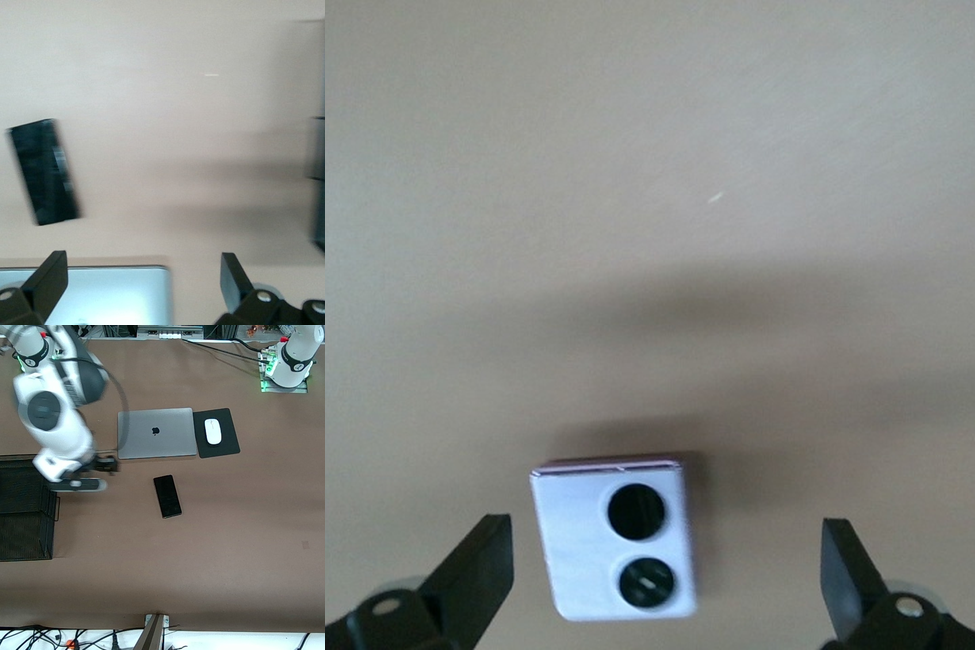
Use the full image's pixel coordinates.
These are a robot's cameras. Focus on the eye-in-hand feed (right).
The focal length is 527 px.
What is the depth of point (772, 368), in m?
0.254
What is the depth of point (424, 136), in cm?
24.3
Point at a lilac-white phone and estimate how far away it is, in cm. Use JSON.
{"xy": [615, 537], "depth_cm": 26.1}
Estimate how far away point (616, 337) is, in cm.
25.6
